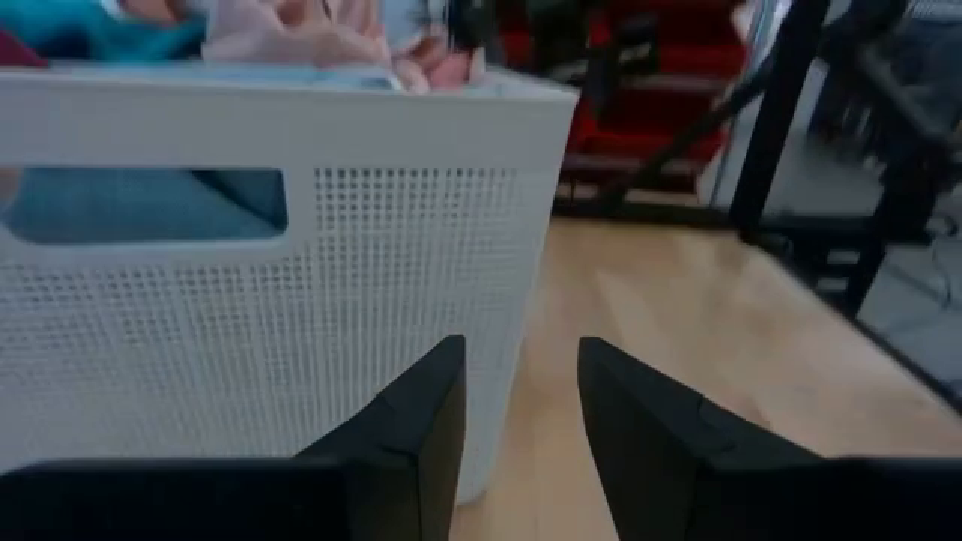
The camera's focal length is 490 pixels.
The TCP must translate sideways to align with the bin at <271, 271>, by 3.4 in left.
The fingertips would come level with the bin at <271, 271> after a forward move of 2.7 in.
